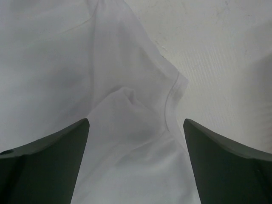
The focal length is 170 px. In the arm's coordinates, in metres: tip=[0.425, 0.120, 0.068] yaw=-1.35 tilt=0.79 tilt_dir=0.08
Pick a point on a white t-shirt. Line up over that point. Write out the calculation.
White t-shirt: at (124, 110)
Spot straight below the gripper: (129, 113)
Gap right in the picture ≈ -0.007 m
Gap up in the picture ≈ 0.004 m
Picture right, in the arm's axes = (cos(yaw), sin(yaw)) = (cos(-1.35), sin(-1.35)) = (0.219, -0.976)
Picture up, in the arm's axes = (-sin(yaw), cos(yaw)) = (0.976, 0.219)
Move = gap right × picture right + gap up × picture up = -0.007 × (0.219, -0.976) + 0.004 × (0.976, 0.219) = (0.002, 0.008) m
Target = tip + move = (0.425, 0.120) + (0.002, 0.008) = (0.427, 0.128) m
Distance to move = √(0.002² + 0.008²) = 0.008 m
Already lined up (within 0.02 m)? 0.008 < 0.02, so yes
